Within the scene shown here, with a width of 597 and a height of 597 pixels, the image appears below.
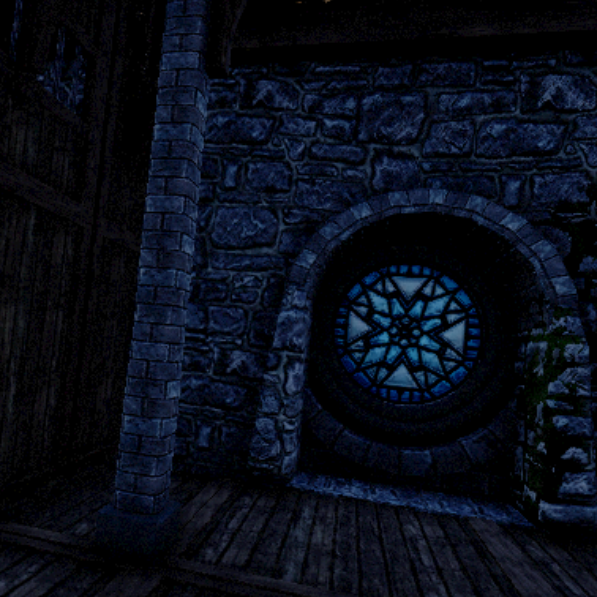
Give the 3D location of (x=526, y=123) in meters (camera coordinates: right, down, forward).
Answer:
(2.69, -2.10, 6.70)

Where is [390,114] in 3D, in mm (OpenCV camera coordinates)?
(1129, -2365, 6872)

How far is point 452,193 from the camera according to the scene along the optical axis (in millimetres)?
6593

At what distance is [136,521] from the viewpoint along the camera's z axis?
377 centimetres

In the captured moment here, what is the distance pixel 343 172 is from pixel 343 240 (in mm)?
920

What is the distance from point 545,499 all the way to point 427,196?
3735 millimetres

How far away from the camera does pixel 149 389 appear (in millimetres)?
3952

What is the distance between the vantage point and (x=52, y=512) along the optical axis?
452 cm

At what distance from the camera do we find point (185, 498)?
555 cm

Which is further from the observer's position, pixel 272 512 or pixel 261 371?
pixel 261 371

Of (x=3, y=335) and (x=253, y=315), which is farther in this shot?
(x=253, y=315)

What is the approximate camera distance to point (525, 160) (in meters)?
6.66

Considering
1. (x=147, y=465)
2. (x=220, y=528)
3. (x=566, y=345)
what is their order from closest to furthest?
(x=147, y=465), (x=220, y=528), (x=566, y=345)

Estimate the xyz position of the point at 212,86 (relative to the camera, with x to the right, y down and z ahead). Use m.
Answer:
(-1.26, -3.00, 7.16)

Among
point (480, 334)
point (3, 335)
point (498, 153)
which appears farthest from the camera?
point (480, 334)

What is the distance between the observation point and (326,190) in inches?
269

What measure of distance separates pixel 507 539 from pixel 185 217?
4.71 metres

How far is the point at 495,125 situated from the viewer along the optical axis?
22.1 feet

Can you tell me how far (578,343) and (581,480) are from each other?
1495 mm

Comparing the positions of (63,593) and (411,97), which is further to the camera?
(411,97)

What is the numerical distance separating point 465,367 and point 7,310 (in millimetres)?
6011

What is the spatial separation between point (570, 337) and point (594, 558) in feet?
7.48

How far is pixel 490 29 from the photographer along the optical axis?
6037 millimetres
